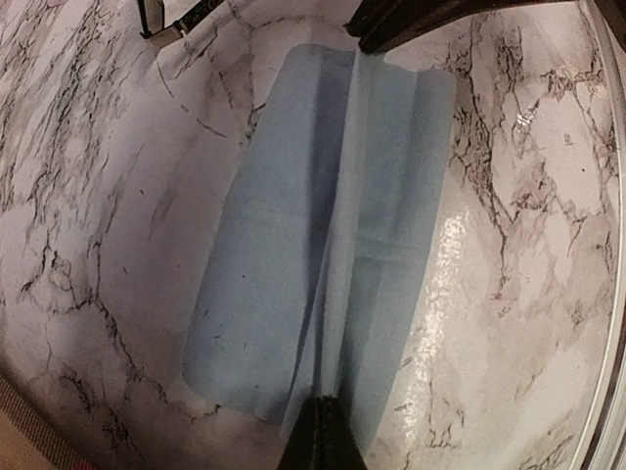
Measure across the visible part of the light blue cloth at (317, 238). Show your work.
Real span ~ 6.8 cm
Edges: (223, 211), (423, 270)
Span in pixels = sqrt((423 - 223)**2 + (270 - 211)**2) = 209 px
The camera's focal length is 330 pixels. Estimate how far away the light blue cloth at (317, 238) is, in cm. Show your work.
Distance from the camera = focal length * real span / span in pixels = 330 * 6.8 / 209 = 10.7 cm
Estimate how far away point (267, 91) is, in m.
0.111
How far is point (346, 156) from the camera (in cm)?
10.8
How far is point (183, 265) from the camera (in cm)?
10.4
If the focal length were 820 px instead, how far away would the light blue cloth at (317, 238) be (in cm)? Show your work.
Distance from the camera = focal length * real span / span in pixels = 820 * 6.8 / 209 = 26.7 cm
